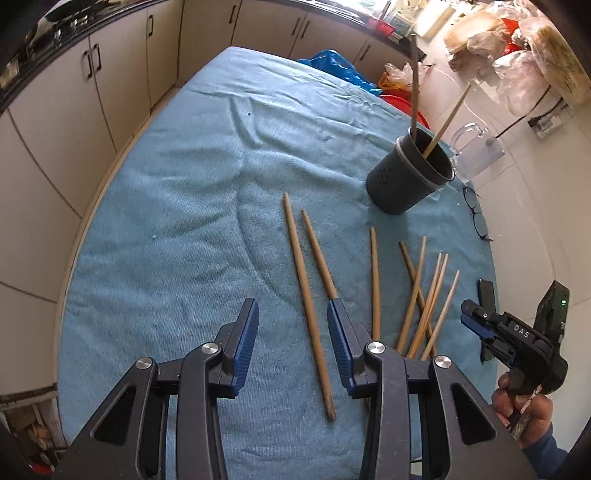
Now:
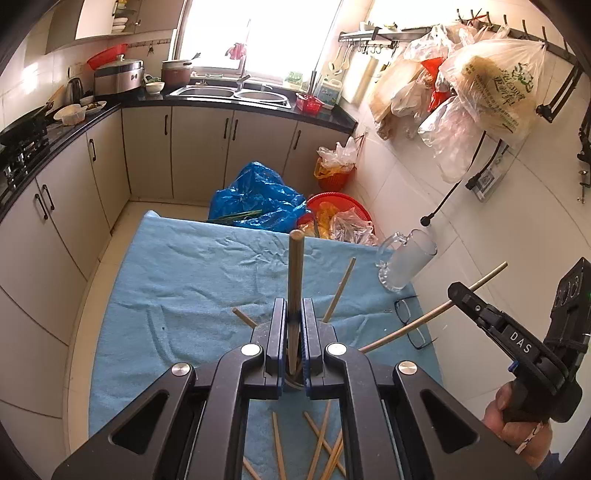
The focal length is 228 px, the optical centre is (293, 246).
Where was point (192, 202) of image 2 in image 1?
hidden
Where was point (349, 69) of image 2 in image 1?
[424, 9]
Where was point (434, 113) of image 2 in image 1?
[509, 55]
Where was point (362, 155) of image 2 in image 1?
[428, 81]
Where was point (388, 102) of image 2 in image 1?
[465, 40]
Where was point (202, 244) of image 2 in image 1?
[294, 72]
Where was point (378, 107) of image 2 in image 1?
[453, 42]
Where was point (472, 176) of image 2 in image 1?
[534, 116]
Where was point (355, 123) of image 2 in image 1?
[424, 54]
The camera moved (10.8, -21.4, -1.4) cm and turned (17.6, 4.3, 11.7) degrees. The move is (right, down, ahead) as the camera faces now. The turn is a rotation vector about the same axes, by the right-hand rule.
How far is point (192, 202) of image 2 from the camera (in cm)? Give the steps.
In image 1: hidden, so can't triangulate
Depth by eye ≈ 148.0 cm
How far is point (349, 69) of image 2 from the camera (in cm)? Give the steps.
In image 1: (424, 9)
Lens distortion: too large to triangulate
Depth by eye ≈ 118.3 cm
